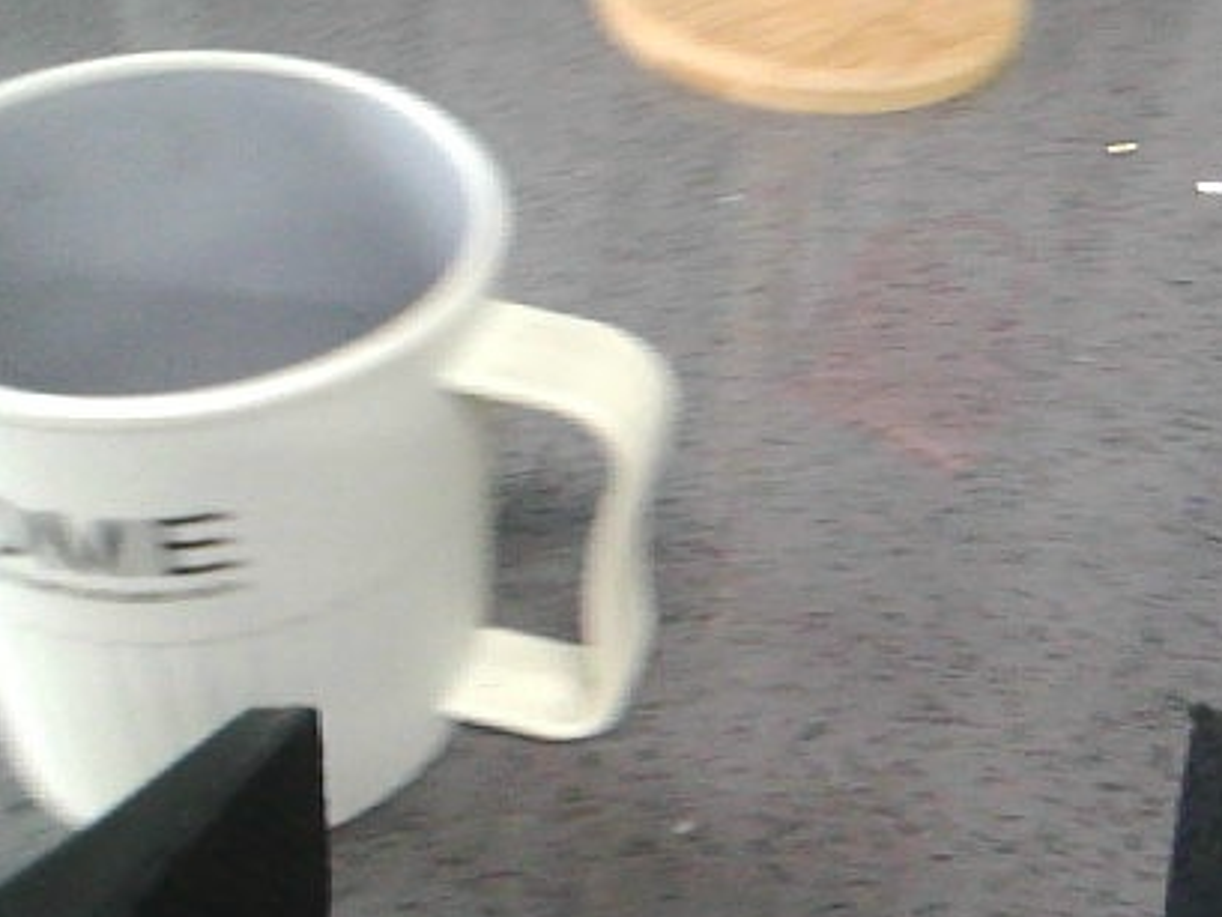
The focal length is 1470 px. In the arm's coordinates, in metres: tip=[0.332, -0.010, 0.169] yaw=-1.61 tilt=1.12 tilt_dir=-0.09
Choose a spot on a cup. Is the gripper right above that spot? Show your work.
Cup: pixel (192, 422)
Going straight down, the gripper lands: below the image
Offset right in the image ≈ -0.064 m
Offset up in the image ≈ 0.061 m
Image right, in the arm's axes = (cos(yaw), sin(yaw)) = (cos(-1.61), sin(-1.61)) = (-0.039, -0.999)
Image up, in the arm's axes = (-sin(yaw), cos(yaw)) = (0.999, -0.039)
Move = offset right × image right + offset up × image up = -0.064 × (-0.039, -0.999) + 0.061 × (0.999, -0.039) = (0.063, 0.062) m
Target = tip + move = (0.332, -0.010) + (0.063, 0.062) = (0.395, 0.052) m
Length of the move = √(0.063² + 0.062²) = 0.088 m
Lined up (within 0.02 m)? 0.088 ≥ 0.02, so no
